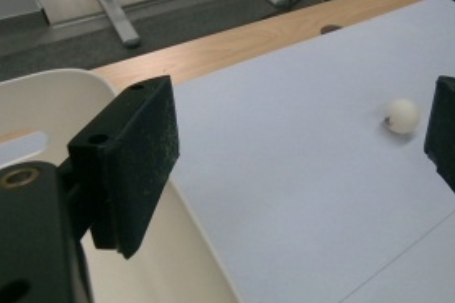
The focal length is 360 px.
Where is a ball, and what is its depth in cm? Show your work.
Location: (403, 115)
Endpoints: (401, 99), (401, 136)
Span in the image = 136 - 99 = 37 px
True span ≈ 4.2 cm
Distance = focal length × true span / span in the image = 360 × 4.2 / 37 = 40.9 cm
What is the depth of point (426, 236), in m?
0.331
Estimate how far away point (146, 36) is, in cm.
162.0
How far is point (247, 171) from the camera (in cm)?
35.9
